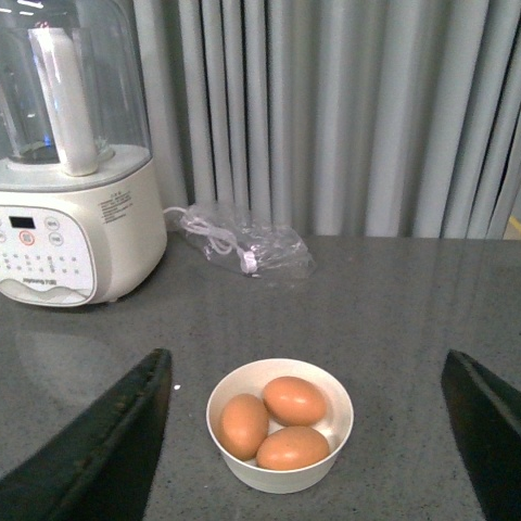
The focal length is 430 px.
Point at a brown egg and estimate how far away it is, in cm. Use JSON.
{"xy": [293, 401], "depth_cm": 36.8}
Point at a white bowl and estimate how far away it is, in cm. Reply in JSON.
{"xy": [248, 379], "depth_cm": 39.2}
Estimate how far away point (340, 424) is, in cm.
36.0
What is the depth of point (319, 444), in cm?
32.7
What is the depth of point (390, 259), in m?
0.67
